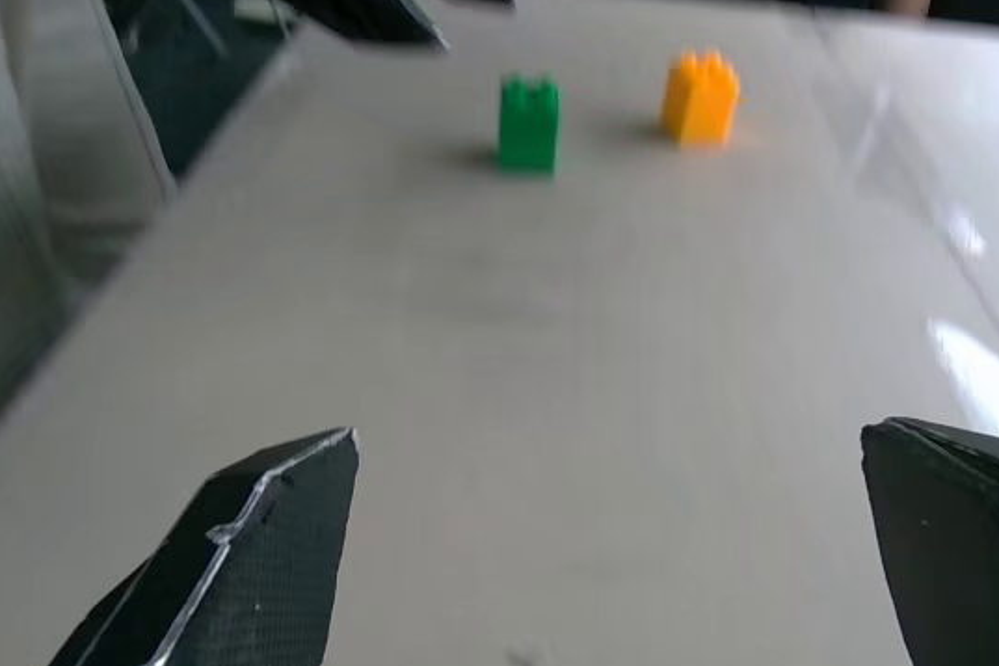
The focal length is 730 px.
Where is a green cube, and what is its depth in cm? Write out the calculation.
Location: (531, 105)
Edges: (526, 169), (532, 82)
Apparent size = √((532 − 526)² + (169 − 82)²) = 87 px
True size ≈ 4.5 cm
Distance = focal length × true size / apparent size = 730 × 4.5 / 87 = 37.8 cm
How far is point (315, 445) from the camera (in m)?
0.086
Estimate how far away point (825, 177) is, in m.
0.420
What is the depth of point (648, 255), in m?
0.351
